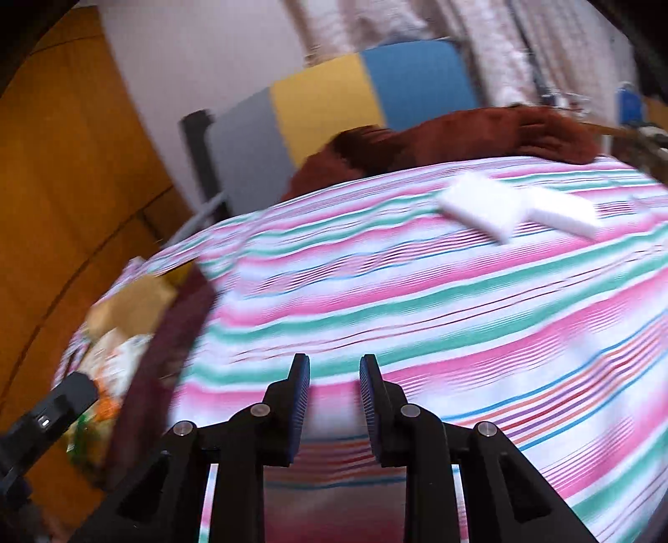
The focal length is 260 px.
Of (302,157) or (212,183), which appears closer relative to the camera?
(302,157)

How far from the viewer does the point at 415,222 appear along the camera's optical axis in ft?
0.880

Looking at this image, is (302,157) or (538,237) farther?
(302,157)

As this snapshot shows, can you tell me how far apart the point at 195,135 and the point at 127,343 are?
1.217m

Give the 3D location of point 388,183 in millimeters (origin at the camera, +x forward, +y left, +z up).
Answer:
(369, -88, 170)

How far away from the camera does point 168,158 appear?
117.2 centimetres

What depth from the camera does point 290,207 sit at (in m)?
0.417

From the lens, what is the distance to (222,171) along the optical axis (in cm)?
97.5

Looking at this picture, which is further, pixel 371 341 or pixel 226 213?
pixel 226 213

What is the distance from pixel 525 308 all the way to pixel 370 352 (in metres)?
0.118

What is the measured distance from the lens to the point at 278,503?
10.5 cm

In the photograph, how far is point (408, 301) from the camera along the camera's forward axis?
7.53 inches

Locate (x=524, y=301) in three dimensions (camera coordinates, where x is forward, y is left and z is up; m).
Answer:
(0.149, -0.139, -0.006)

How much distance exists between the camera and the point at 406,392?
13.8 cm

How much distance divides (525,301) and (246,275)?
27.9 cm

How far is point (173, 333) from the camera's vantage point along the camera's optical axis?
0.692 feet

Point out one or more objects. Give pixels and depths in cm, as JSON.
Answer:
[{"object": "rust-brown bundled garment", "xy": [459, 138], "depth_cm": 37.7}]

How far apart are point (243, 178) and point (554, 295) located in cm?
110.5
